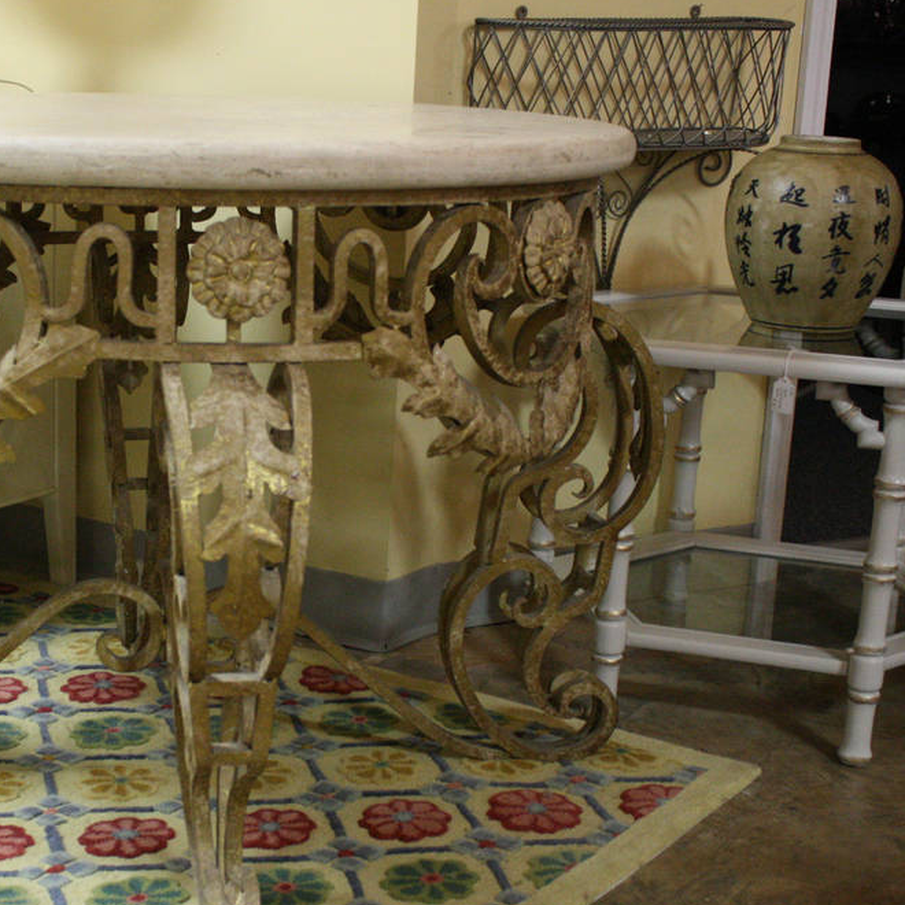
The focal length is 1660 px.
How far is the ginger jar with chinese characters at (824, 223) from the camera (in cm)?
230.1
